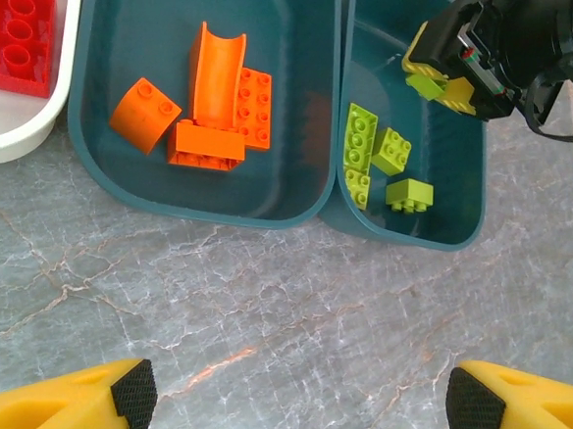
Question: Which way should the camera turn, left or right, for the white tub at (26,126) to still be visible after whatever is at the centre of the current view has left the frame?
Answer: Left.

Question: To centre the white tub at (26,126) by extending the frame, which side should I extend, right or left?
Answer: Left.

